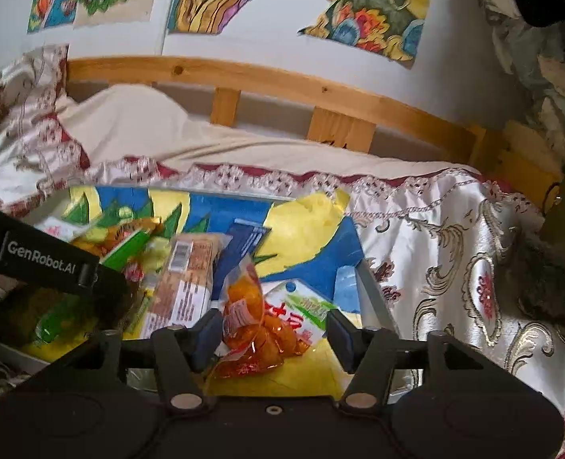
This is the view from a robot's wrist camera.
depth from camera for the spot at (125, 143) 437 mm
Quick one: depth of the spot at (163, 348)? 77 mm
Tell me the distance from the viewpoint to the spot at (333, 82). 480 mm
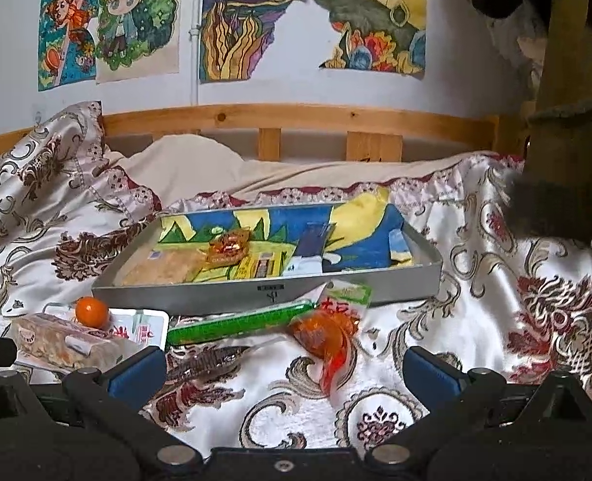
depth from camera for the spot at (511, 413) 73 mm
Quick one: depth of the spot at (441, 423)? 64 mm
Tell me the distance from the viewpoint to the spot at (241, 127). 759 mm
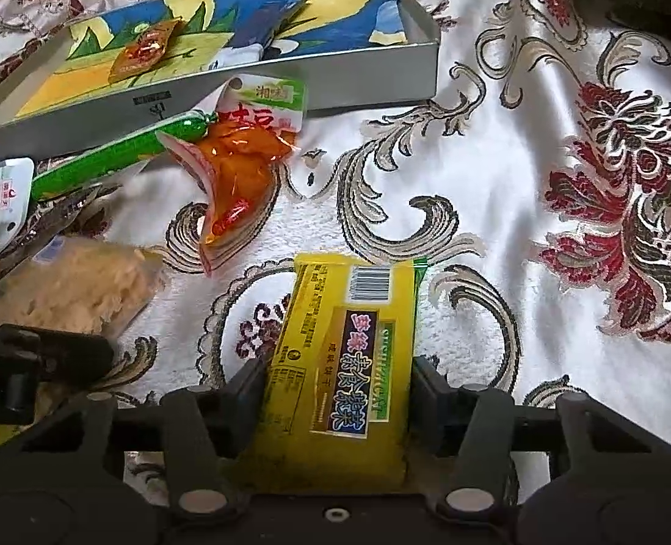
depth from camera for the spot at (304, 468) 113 mm
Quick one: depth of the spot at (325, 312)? 154 mm
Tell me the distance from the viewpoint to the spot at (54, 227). 221 mm
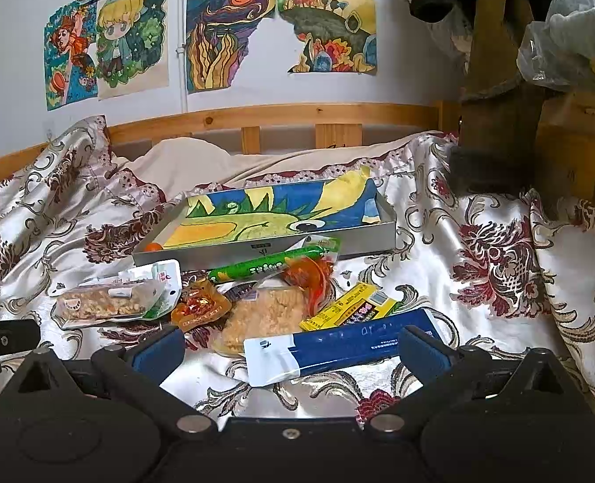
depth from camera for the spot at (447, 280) 338 mm
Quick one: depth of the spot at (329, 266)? 388 mm
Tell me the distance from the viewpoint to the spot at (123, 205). 592 mm
